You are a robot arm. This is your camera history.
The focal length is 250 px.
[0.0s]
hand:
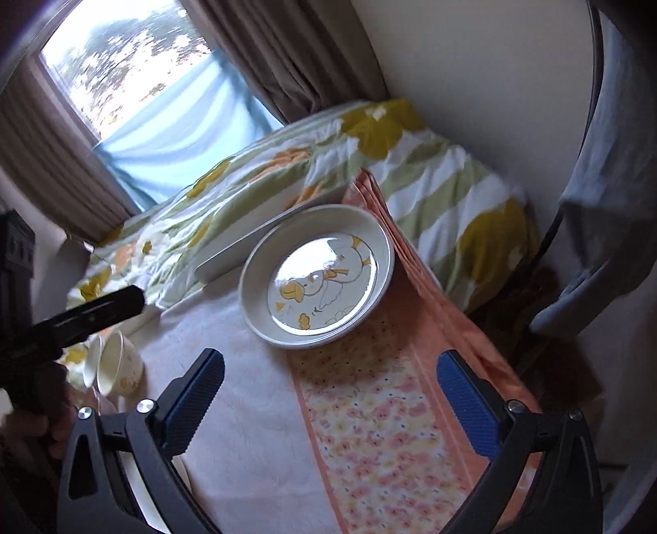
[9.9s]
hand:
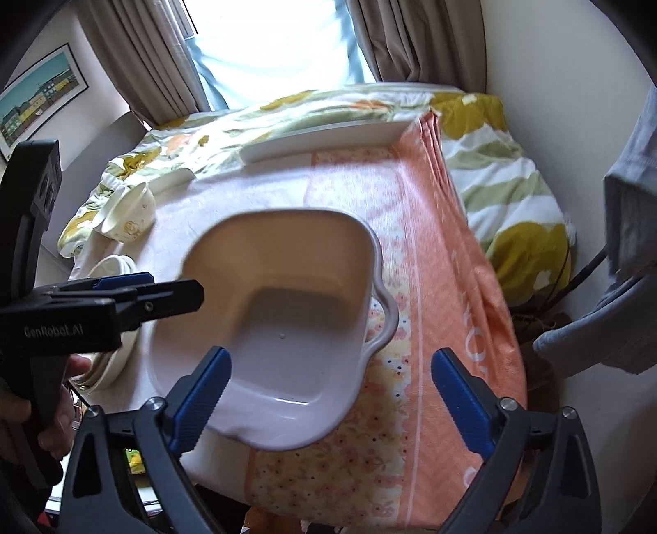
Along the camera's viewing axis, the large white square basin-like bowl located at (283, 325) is 196 mm out.
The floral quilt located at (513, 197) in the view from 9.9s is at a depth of 400 mm.
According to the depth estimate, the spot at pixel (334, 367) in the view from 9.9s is 170 mm from the camera.
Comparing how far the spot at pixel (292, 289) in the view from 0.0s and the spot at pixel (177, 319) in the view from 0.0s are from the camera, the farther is the spot at pixel (177, 319) in the view from 0.0s.
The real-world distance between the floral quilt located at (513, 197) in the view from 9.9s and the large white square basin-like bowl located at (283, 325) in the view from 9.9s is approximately 510 mm.
